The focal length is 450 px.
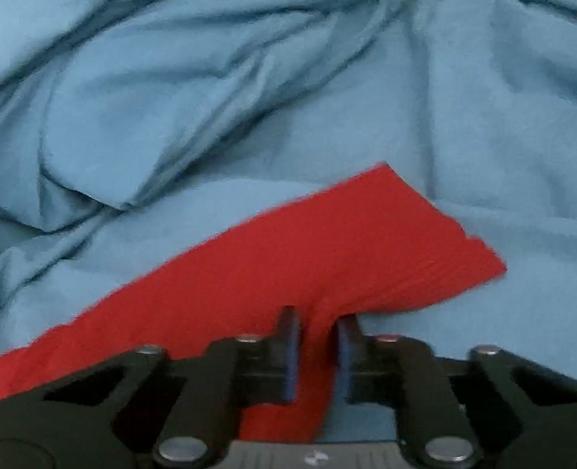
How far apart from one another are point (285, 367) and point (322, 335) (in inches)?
1.52

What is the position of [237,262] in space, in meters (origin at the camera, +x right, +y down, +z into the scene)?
(-0.018, 0.010, 0.157)

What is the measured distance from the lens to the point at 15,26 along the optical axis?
0.22m

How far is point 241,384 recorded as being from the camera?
8.7 centimetres

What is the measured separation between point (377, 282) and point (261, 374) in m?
0.06

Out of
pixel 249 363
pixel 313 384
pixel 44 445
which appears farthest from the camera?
pixel 313 384

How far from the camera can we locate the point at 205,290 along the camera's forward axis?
15.2 centimetres

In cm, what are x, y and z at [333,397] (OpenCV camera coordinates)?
(1.3, 4.9, 12.9)

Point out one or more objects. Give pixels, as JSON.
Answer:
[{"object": "bunched blue duvet", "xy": [139, 37]}]

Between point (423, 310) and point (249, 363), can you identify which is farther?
point (423, 310)

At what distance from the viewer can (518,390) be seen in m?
0.07

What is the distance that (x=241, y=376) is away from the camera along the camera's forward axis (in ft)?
0.29

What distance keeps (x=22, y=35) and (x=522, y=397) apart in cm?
29.1

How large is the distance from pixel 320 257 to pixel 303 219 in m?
0.02

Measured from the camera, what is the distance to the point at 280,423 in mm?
126

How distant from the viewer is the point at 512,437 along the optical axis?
60mm

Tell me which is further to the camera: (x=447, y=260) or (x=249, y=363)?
(x=447, y=260)

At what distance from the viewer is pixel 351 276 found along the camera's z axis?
14.2cm
